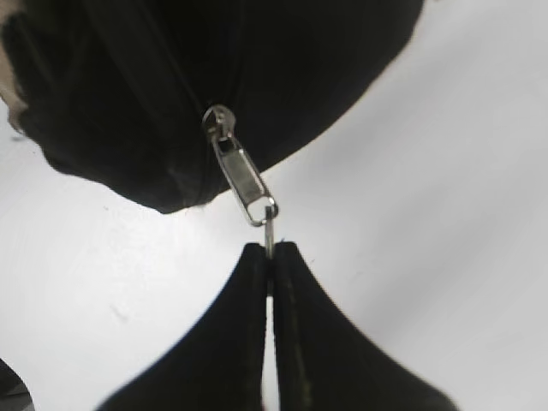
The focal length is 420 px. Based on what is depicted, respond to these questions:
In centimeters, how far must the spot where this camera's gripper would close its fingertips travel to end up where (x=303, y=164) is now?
18.5

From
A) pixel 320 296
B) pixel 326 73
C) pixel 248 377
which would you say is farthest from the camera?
pixel 326 73

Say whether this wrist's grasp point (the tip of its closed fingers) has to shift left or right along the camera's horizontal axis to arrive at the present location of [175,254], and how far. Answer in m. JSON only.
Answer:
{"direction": "left", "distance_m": 0.073}

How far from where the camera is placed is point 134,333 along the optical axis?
1.035 feet

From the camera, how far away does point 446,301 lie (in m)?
0.310

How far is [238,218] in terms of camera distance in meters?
0.305

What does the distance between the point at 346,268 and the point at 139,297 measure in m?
0.154

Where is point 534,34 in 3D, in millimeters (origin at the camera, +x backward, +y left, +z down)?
(-289, -177, -106)

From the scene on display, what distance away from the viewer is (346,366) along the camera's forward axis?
0.065m

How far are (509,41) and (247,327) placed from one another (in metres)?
0.297

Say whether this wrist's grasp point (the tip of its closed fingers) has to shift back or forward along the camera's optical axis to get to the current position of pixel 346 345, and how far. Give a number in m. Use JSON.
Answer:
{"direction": "back", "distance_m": 0.049}

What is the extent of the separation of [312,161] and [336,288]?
9.5 centimetres

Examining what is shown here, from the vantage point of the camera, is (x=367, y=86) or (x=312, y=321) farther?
(x=367, y=86)

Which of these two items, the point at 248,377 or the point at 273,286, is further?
the point at 273,286

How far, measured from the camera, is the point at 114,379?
32.0cm

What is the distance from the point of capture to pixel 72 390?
0.321m

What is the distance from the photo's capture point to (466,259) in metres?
0.307

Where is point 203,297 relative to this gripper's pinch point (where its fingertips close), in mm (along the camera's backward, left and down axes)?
(-191, 53, 54)

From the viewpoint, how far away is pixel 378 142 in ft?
0.977

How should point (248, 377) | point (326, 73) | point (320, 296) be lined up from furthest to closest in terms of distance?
point (326, 73), point (320, 296), point (248, 377)

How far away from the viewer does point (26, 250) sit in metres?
0.309

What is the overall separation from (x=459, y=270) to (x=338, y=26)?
192 millimetres

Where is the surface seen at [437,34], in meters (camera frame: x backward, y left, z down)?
(-0.289, -0.111, -0.106)

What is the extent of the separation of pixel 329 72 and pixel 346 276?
0.146 meters

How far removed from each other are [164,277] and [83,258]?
0.061m

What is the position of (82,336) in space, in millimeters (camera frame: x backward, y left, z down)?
(-316, 144, 109)

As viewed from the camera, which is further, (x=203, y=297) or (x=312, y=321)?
(x=203, y=297)
